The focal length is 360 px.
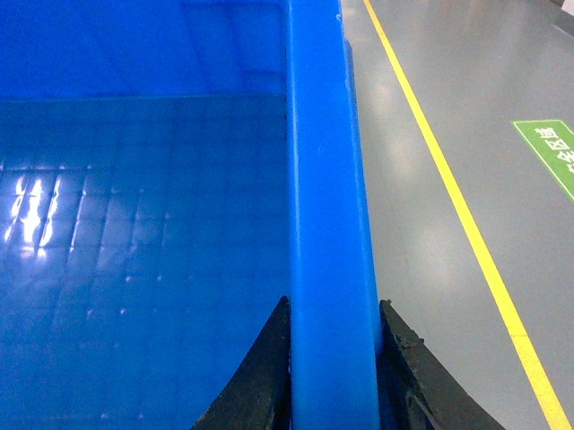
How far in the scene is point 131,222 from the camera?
0.249m

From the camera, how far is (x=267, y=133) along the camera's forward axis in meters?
0.271

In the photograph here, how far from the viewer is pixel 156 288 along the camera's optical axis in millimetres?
230

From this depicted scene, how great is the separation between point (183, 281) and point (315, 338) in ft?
0.587

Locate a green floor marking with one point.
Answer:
(552, 152)

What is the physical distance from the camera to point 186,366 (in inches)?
8.29

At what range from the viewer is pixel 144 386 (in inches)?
8.10

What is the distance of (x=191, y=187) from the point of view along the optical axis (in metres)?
0.257

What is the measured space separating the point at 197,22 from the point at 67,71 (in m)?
0.117

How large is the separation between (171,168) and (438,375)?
237mm

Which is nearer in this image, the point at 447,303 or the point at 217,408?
the point at 217,408

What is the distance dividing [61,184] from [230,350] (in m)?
0.176

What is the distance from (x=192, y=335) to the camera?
8.59 inches

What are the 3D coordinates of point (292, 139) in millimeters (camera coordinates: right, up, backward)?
(0, 19, -83)

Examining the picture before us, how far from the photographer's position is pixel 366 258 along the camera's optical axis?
0.074 metres

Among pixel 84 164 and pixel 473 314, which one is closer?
pixel 84 164

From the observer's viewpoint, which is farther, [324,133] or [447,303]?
[447,303]

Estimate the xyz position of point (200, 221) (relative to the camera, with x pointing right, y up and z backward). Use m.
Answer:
(-0.064, 0.000, -0.247)
